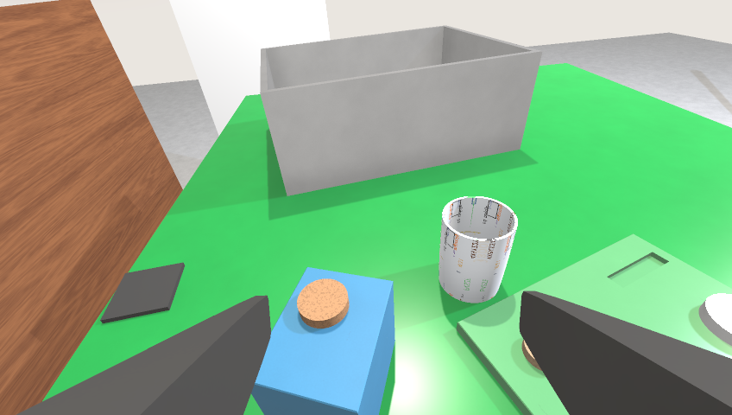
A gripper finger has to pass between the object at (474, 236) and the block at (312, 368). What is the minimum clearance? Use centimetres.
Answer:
5.4 cm
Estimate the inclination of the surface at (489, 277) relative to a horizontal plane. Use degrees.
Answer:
88°
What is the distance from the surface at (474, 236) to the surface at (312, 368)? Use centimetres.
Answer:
16.2 cm
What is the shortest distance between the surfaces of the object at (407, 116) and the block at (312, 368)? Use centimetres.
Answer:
17.5 cm
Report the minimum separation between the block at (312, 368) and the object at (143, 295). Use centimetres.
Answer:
12.1 cm
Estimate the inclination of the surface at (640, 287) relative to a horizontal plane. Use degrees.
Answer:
0°
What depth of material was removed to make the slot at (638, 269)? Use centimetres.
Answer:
0.4 cm
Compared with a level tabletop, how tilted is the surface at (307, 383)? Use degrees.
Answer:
0°
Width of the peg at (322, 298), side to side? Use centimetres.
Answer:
2.6 cm
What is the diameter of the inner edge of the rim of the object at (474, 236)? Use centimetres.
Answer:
4.4 cm
